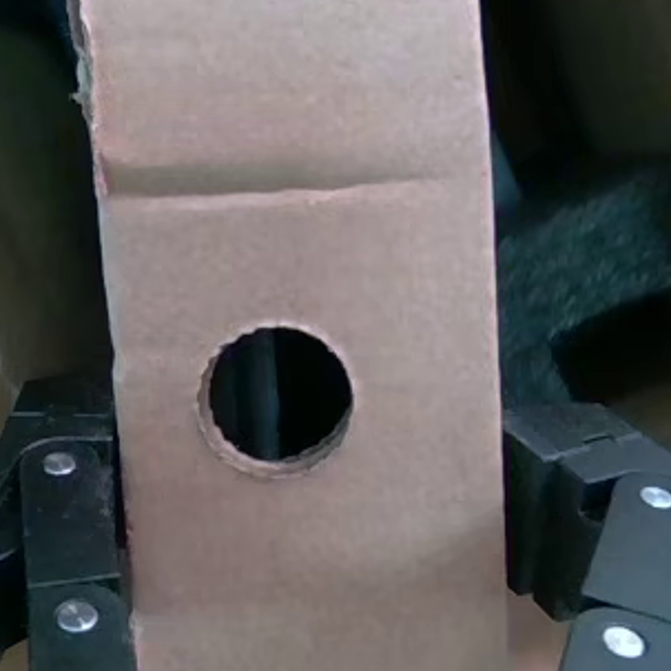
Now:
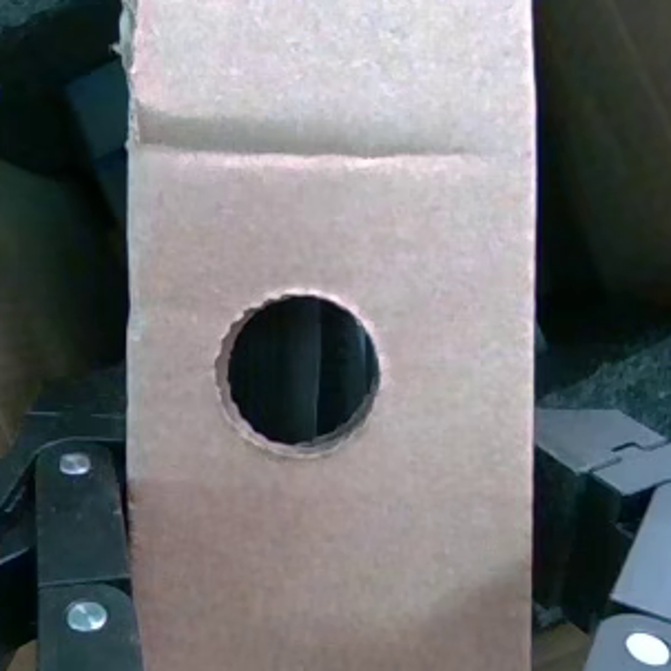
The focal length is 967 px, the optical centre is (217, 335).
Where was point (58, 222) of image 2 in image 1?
[28, 76]
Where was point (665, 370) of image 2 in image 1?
[625, 215]
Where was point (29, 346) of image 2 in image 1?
out of view
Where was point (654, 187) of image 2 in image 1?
[629, 22]
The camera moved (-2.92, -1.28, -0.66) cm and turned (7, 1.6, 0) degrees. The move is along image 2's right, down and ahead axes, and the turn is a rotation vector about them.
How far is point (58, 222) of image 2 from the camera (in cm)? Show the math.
Same point in image 1: (28, 76)
Lens distortion: small
Without the rotation = (28, 76) rotated by (-7, -1.6, 0) degrees = (5, 198)
Shift in x = 5 − 58 = -53 px
Pixels from centre = 5 − 217 = -212 px
Depth = (focal length × move right − pixels from centre × move ahead) ÷ shift = (967 × (-2.92) − (-212) × (-0.66)) ÷ (-53) = (-2823.64 − 139.92) ÷ (-53) = -2963.56 ÷ (-53) = 55.9 cm
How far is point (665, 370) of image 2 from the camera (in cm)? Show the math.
Same point in image 1: (625, 215)
Lens distortion: small
Without the rotation = (625, 215) rotated by (-7, -1.6, 0) degrees = (591, 334)
Shift in x = 591 − 665 = -74 px
Pixels from centre = 591 − 217 = 374 px
Depth = (focal length × move right − pixels from centre × move ahead) ÷ shift = (967 × (-2.92) − 374 × (-0.66)) ÷ (-74) = (-2823.64 − (-246.84)) ÷ (-74) = -2576.8 ÷ (-74) = 34.8 cm
